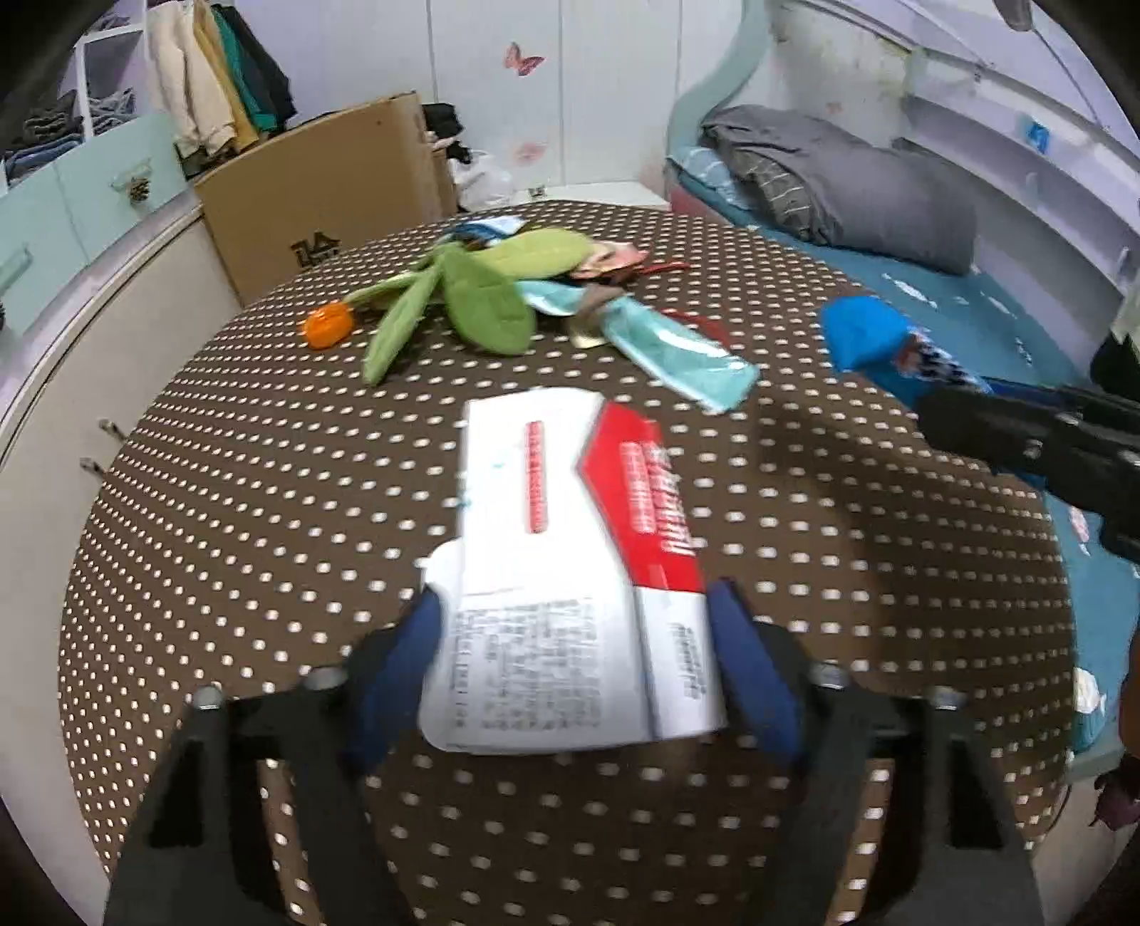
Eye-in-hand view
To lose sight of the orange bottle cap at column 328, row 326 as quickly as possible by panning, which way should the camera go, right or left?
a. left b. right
b.
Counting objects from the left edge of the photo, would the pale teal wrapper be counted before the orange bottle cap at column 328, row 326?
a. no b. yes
a.
